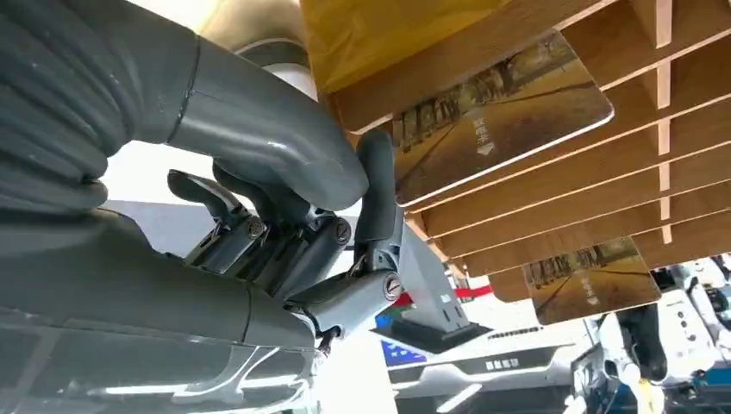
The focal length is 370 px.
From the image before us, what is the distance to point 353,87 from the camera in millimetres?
141

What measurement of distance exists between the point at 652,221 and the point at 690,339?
2027 millimetres

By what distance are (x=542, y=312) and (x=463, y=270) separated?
0.047 m

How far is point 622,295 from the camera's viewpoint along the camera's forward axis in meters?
0.171

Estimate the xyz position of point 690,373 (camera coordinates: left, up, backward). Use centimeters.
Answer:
(-141.8, -71.4, -161.8)

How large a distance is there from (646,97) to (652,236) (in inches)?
3.98

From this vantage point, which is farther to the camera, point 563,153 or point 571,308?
point 571,308

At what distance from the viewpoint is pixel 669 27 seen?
10.4cm

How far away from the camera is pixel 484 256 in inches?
8.43

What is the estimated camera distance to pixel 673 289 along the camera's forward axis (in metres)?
1.711

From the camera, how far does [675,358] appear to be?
5.314ft

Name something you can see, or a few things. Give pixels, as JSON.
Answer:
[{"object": "card", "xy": [500, 113]}]

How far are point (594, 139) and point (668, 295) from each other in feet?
6.809

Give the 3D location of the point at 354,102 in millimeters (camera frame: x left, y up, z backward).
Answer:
(4, 40, -140)

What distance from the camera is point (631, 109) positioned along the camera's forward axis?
0.131 meters

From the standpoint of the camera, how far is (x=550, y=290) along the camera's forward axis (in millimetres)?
192
